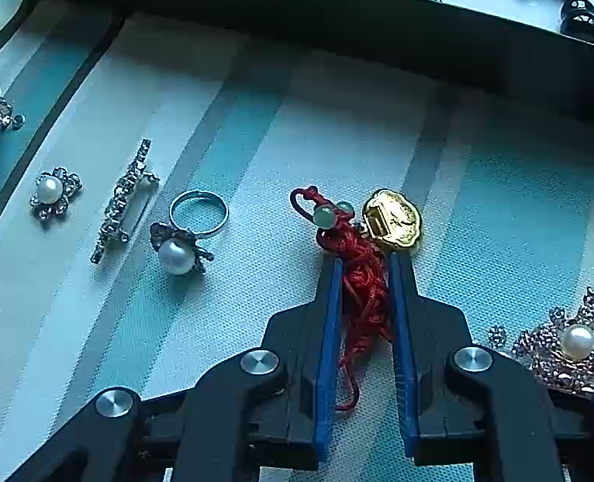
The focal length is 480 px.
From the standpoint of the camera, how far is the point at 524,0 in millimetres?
156

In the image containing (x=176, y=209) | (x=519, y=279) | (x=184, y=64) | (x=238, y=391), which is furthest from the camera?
(x=184, y=64)

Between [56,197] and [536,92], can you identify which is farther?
[56,197]

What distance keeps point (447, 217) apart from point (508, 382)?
0.233 feet

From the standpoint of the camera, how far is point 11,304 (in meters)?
0.153

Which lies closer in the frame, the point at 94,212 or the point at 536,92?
the point at 536,92

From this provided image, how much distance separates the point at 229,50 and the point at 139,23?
54 millimetres

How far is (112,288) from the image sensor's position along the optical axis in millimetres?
148

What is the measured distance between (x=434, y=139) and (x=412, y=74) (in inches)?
1.10

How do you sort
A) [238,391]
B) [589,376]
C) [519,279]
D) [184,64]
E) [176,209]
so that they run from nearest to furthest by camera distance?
[238,391] → [589,376] → [519,279] → [176,209] → [184,64]

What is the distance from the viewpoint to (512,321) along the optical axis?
4.74 inches

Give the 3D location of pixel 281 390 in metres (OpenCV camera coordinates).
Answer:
(-0.003, 0.026, 0.080)

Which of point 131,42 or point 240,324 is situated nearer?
point 240,324

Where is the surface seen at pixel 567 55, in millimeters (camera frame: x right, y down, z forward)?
(77, -51, 112)

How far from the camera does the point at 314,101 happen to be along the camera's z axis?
0.157m

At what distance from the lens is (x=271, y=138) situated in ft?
0.511

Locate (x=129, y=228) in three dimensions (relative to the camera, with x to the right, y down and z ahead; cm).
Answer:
(-5.6, -0.2, 15.2)

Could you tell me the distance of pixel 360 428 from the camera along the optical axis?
0.393 ft

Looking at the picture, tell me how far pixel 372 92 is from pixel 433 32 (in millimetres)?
32

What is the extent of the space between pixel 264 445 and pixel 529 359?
7.3 centimetres

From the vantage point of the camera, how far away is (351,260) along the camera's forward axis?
0.398ft

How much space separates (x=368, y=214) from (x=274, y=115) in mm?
52

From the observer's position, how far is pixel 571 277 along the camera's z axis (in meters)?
0.120
